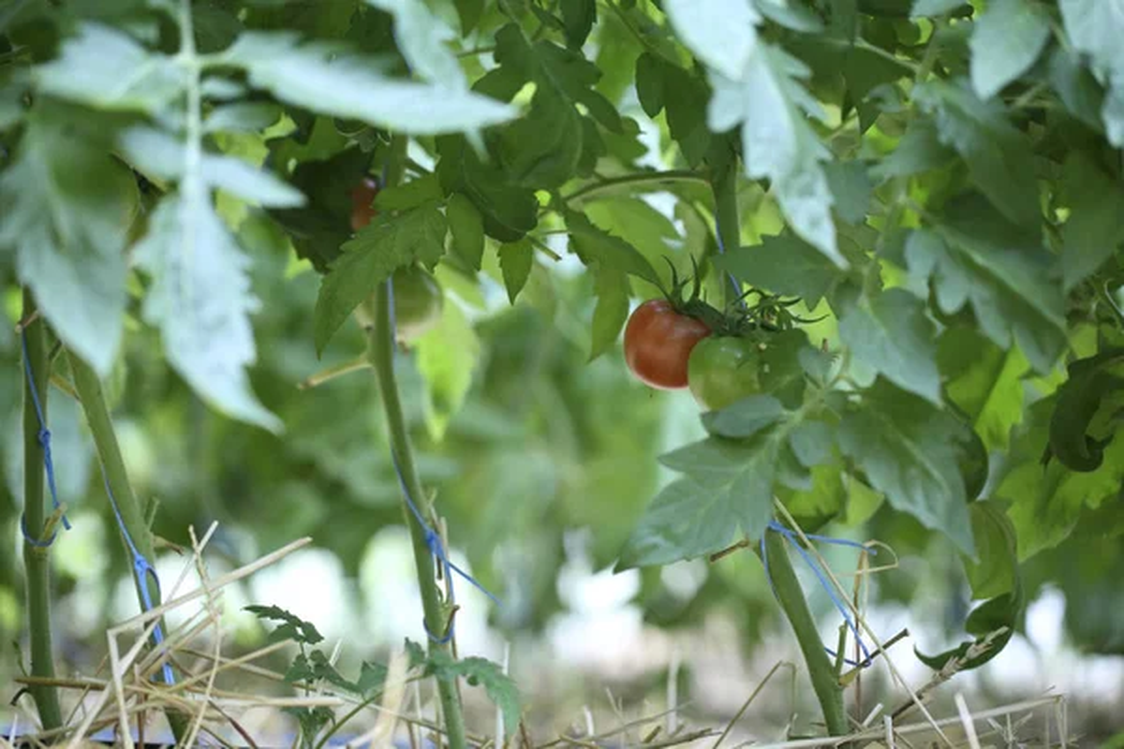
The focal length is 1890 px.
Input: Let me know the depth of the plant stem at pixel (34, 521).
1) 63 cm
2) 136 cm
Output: 2
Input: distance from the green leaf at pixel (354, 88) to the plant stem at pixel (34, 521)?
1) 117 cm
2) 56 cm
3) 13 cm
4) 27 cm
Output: 2
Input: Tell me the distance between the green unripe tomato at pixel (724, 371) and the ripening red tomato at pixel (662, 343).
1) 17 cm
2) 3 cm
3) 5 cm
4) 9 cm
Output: 4
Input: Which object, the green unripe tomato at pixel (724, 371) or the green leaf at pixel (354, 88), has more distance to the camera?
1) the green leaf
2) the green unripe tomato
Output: 2
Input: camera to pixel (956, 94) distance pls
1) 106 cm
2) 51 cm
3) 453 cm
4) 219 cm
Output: 1
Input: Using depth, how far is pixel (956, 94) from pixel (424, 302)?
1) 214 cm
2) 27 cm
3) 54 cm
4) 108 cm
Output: 3
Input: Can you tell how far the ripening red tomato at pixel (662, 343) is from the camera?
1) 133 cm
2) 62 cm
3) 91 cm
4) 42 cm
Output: 1
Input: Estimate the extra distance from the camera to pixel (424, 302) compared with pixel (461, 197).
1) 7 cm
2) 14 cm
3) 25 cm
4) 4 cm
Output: 3
